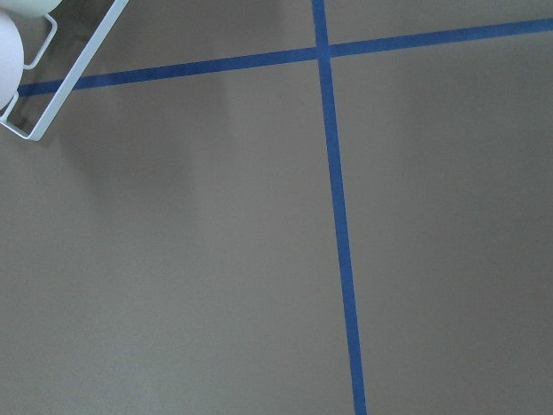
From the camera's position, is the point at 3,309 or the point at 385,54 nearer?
the point at 385,54

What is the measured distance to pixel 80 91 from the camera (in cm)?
33.7

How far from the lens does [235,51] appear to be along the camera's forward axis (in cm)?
33.0

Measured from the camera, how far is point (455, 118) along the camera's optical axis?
1.071ft

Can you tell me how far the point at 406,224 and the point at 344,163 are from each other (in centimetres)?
7.0

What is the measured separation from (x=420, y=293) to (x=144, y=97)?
0.900ft

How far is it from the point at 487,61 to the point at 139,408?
402 mm

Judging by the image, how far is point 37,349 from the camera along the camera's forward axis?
351mm

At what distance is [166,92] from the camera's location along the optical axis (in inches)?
13.17

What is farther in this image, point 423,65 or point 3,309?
point 3,309

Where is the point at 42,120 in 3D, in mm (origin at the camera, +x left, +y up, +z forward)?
(185, 69, 328)

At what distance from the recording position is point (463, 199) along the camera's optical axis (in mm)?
329

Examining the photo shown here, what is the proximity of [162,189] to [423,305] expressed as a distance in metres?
0.233

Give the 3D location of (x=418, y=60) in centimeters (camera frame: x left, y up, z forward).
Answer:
(-11.2, 11.6, 32.5)

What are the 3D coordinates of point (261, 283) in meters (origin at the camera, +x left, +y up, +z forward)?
(0.012, -0.063, 0.340)

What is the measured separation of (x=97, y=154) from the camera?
340 mm

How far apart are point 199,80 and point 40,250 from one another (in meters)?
0.195

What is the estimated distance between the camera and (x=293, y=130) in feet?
1.090

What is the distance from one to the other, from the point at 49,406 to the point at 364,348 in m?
0.274

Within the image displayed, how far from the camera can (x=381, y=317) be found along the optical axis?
0.337 meters
